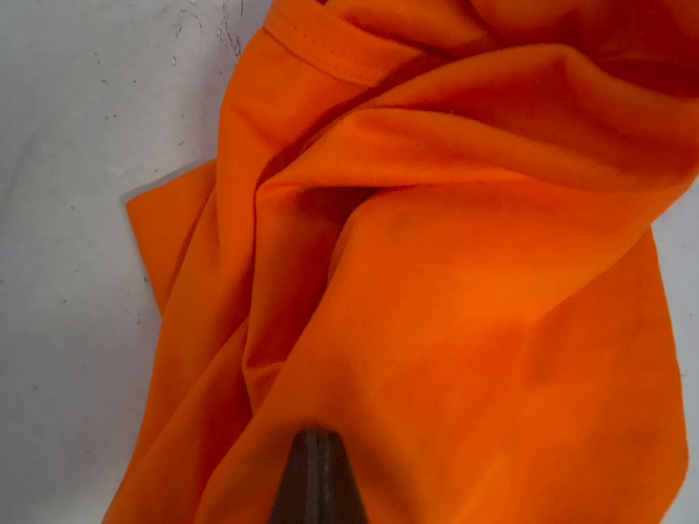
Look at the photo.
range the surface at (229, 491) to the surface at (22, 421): 8.9 cm
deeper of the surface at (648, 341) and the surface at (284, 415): The surface at (648, 341)
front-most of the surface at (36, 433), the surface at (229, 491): The surface at (229, 491)
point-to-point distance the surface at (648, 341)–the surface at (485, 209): 9.5 cm
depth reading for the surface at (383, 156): 10.1 cm
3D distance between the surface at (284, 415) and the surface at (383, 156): 7.4 cm
